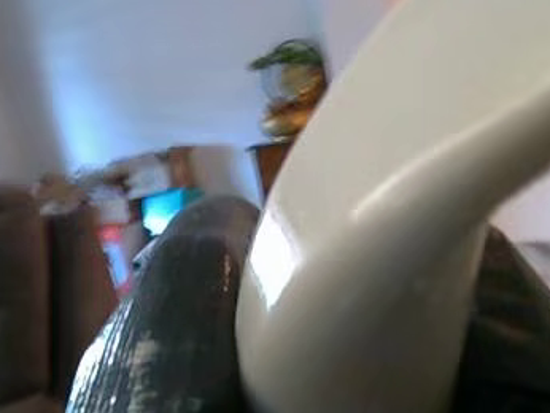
Operator: Give an estimate of the distance between point column 431, row 229 and point column 453, row 23.
Options: 0.031 metres | 0.021 metres
Robot: 0.021 metres
Operator: Checking: how far is point column 449, row 382 from point column 318, row 405?
Options: 0.045 metres | 0.013 metres | 0.083 metres | 0.024 metres
Robot: 0.013 metres
Operator: Measure how far point column 258, row 366 and point column 218, row 258 are from each other. Answer in metres.
Robot: 0.014 metres
Operator: How far away from the viewer does point column 449, row 382 sit?
Options: 0.060 metres | 0.202 metres | 0.110 metres | 0.033 metres
Robot: 0.060 metres
Operator: Give the depth of point column 237, row 397 relative to the camera.
Options: 0.059 metres | 0.035 metres | 0.020 metres
Robot: 0.059 metres
